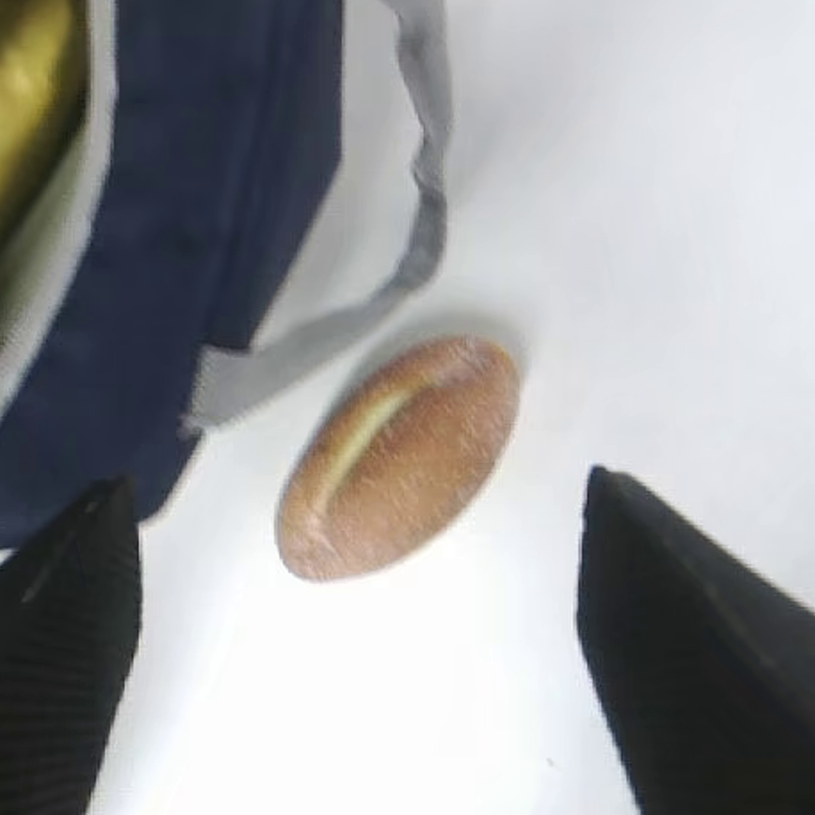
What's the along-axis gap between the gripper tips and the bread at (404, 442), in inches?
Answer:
6.5
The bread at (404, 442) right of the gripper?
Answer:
Yes.
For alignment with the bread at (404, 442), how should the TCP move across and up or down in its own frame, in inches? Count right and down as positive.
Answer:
[0.8, 3.2]
